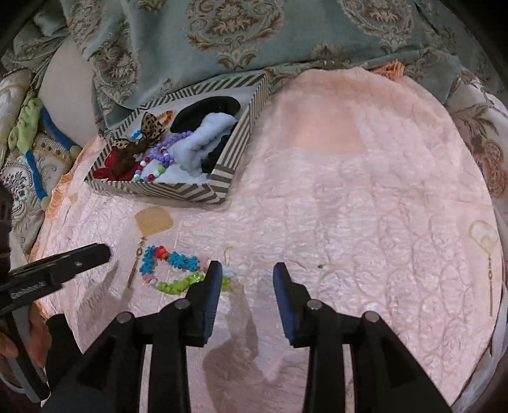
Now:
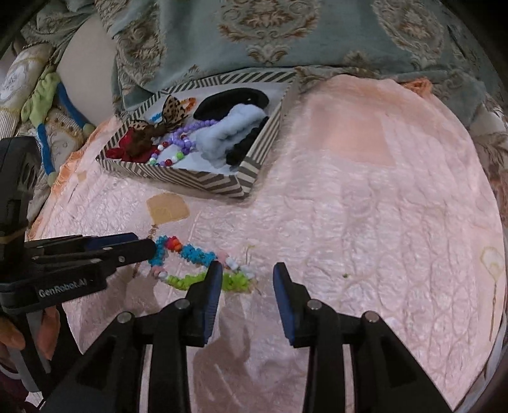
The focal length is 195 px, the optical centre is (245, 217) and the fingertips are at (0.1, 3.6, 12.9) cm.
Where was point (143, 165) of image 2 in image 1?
[127, 182]
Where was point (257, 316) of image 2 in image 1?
[241, 312]
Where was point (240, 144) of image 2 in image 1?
[213, 152]
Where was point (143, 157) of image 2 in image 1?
[128, 174]
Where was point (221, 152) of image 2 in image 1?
[196, 162]
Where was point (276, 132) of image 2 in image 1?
[247, 136]
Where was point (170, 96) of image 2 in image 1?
[146, 112]
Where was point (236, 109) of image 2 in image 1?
[207, 118]
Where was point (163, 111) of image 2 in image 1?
[142, 128]
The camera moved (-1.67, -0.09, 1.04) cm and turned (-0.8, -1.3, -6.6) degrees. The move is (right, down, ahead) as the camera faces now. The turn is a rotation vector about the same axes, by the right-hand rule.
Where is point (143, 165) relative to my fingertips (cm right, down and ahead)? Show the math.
Match in image 1: (127, 182)
Lens distortion: too large to triangulate
Estimated depth: about 19.9 cm
Right of the camera: about -11.8 cm
Down from the camera: about -6.1 cm
From the fingertips = (right, down, depth) - fingertips = (-11.8, -6.1, 19.9) - (0.1, 3.6, 12.9) = (-11.9, -9.7, 7.0) cm
Between the fingers? no
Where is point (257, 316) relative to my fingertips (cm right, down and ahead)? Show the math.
Match in image 1: (241, 312)
Lens distortion: too large to triangulate
Estimated depth: about 12.0 cm
Right of the camera: about 0.9 cm
Down from the camera: about 6.8 cm
From the fingertips = (right, down, depth) - fingertips = (0.9, 6.8, 12.0) - (0.1, 3.6, 12.9) = (0.8, 3.2, -0.9) cm
Between the fingers? no
